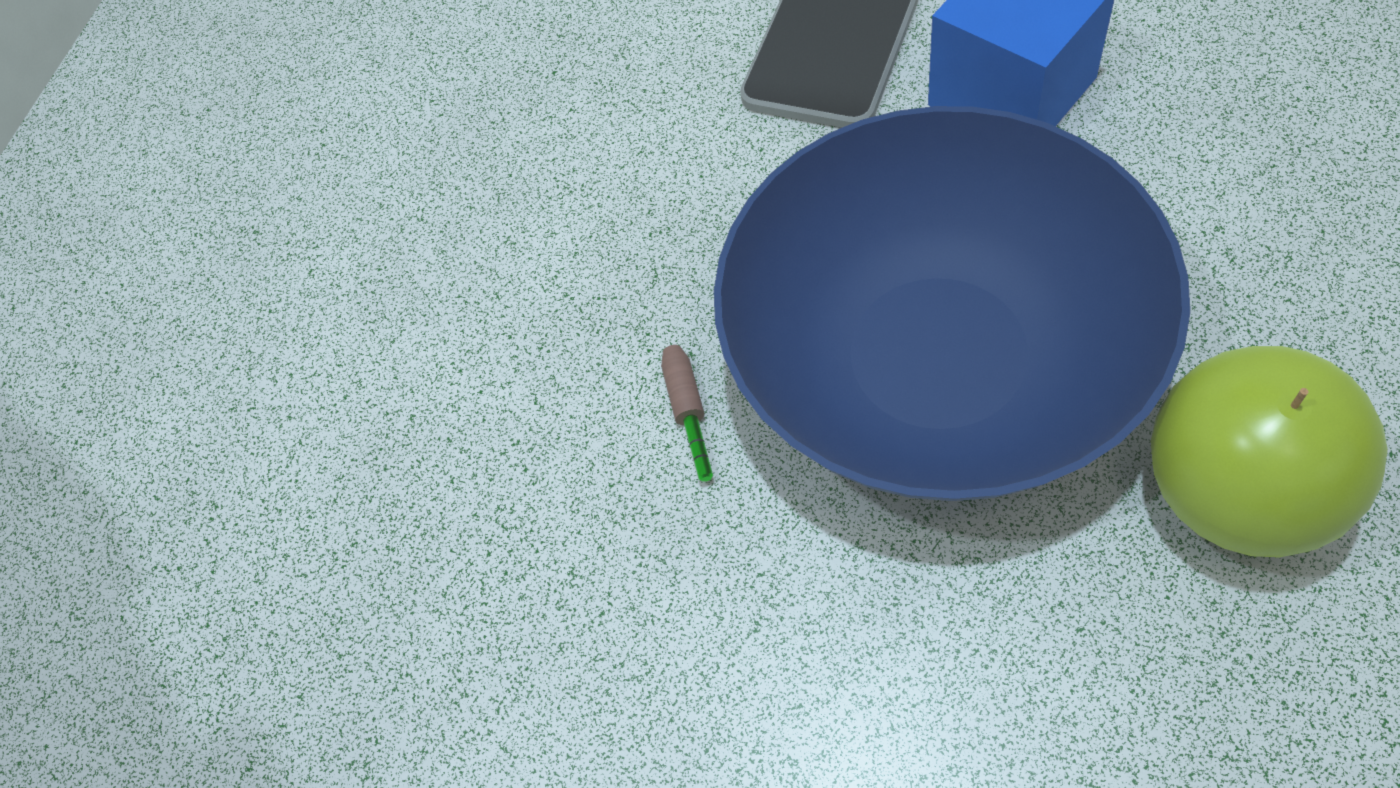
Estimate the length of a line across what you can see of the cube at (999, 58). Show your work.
Real span ≈ 8.0 cm
Edge pixels: (930, 55), (1099, 63)
Span in the image = √((1099 - 930)² + (63 - 55)²) = 169 px
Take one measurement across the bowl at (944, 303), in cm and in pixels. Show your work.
Real span ≈ 17.9 cm
Edge pixels: (714, 303), (1189, 303)
Span in the image = 1189 - 714 = 475 px
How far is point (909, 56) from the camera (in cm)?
57.5
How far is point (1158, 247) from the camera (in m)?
0.45
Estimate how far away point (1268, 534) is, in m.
0.39
